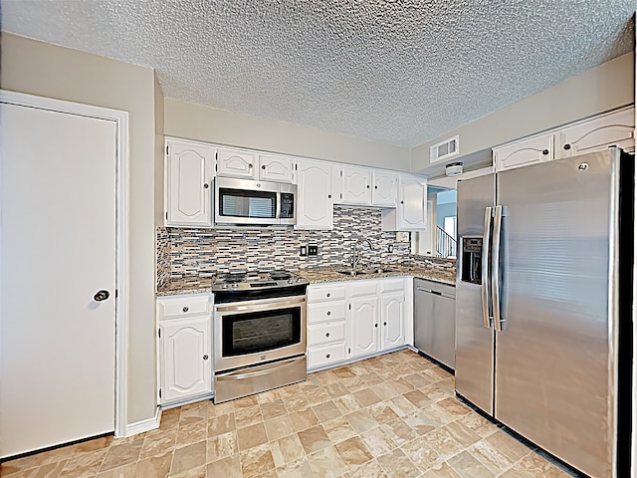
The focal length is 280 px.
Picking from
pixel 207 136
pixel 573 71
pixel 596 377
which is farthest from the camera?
pixel 207 136

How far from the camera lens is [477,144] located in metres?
2.64

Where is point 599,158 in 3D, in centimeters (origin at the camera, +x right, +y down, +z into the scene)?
(144, -41, 141)

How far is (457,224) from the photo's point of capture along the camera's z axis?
2.23m

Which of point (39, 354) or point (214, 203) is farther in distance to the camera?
point (214, 203)

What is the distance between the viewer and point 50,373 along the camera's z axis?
1.68 meters

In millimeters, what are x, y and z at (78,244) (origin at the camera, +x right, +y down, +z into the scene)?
(-1496, 34, 1717)

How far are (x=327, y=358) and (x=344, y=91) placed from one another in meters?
2.39

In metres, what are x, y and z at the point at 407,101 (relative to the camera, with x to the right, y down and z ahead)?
(0.74, -1.14, 2.29)

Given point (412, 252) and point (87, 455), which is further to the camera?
point (412, 252)

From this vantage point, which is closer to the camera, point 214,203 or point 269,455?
point 269,455

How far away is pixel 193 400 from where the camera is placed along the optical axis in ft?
7.22

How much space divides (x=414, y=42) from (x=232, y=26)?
1.01 meters

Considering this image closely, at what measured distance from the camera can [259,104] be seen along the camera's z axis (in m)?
2.37

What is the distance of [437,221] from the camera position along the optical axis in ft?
12.1

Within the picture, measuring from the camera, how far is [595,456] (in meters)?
1.43

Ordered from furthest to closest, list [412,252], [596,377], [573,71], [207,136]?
1. [412,252]
2. [207,136]
3. [573,71]
4. [596,377]

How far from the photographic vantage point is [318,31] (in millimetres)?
1504

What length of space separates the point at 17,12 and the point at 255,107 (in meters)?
1.42

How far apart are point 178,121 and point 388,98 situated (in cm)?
177

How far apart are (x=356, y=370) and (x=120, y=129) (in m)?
2.77

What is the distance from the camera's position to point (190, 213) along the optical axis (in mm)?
2410

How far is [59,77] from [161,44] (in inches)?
25.8
